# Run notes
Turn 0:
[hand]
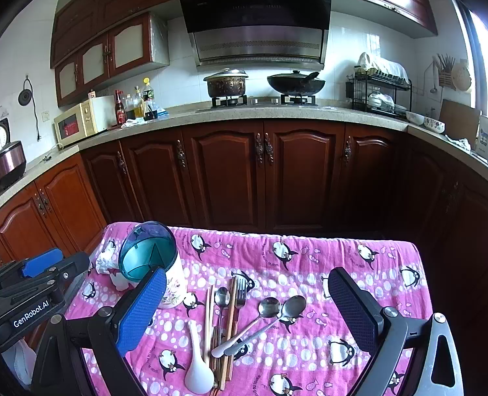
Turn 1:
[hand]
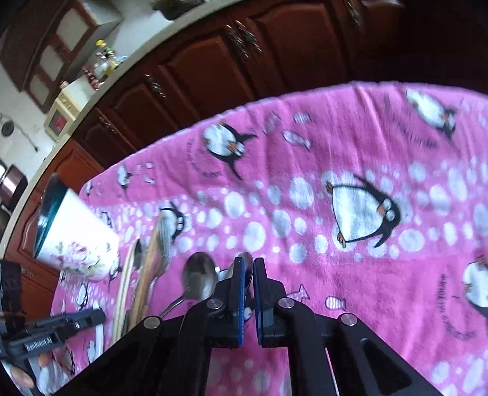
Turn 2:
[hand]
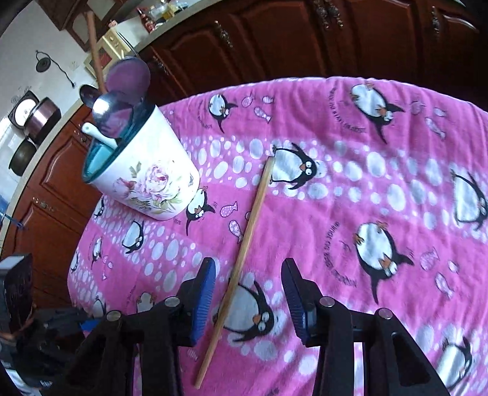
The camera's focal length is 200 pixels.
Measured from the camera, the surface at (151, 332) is 2.2 inches away.
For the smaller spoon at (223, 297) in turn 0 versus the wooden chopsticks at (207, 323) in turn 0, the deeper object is the smaller spoon.
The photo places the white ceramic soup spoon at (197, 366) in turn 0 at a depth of 9.0 inches.
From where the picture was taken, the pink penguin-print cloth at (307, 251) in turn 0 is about 15.7 inches away.
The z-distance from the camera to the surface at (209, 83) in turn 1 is 28.3 inches.
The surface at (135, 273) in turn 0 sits 12.8 inches from the camera.
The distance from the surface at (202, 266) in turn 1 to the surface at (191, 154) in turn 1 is 4.5 inches.
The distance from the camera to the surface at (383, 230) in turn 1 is 4.3 inches.
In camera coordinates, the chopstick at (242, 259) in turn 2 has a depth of 6.5 inches.
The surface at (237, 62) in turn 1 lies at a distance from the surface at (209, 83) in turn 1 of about 5.8 inches.
